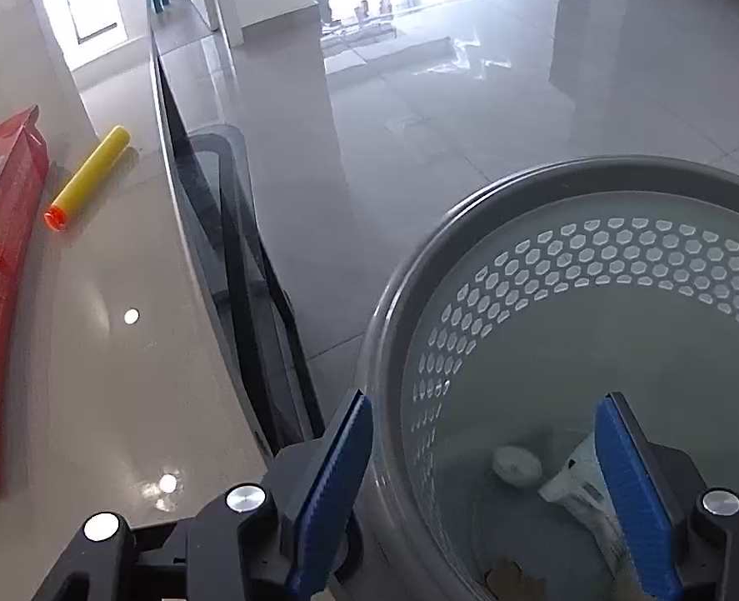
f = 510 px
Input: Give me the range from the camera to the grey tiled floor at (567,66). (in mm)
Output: About 1684 millimetres.
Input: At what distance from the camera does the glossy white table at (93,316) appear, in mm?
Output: Close to 196 millimetres.
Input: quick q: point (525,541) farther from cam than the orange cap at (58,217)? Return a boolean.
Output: True
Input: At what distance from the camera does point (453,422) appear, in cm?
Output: It's about 28.1 centimetres away.
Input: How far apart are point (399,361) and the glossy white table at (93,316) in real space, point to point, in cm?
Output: Approximately 13.2 centimetres.
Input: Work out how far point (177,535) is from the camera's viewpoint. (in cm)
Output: Somewhere near 7.9 centimetres.
